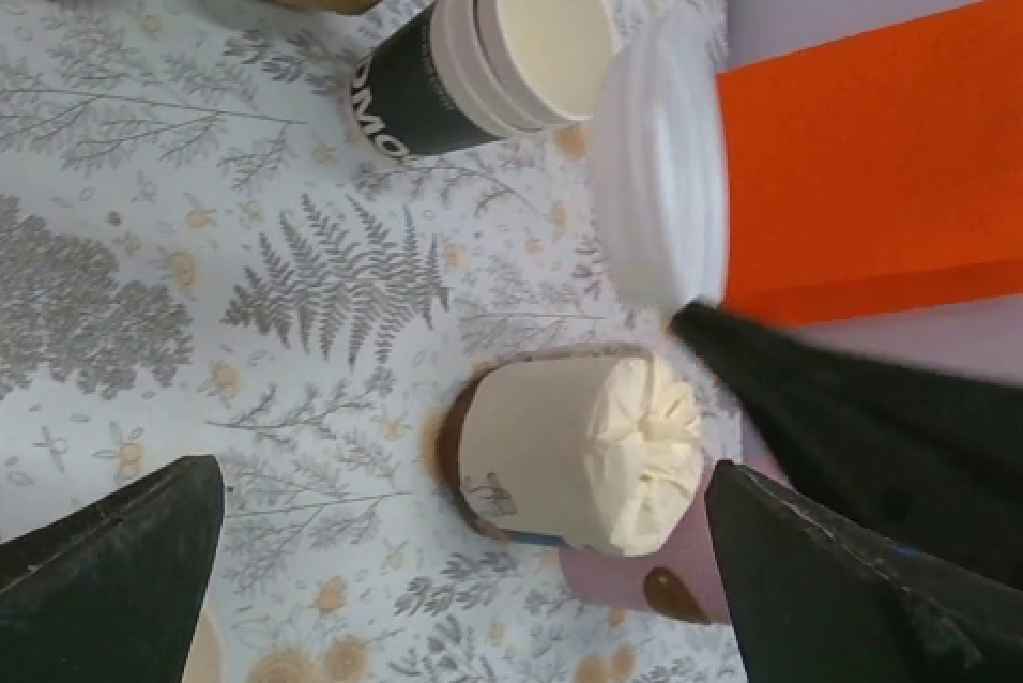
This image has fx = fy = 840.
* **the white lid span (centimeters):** 7.5
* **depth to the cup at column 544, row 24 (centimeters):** 40.7
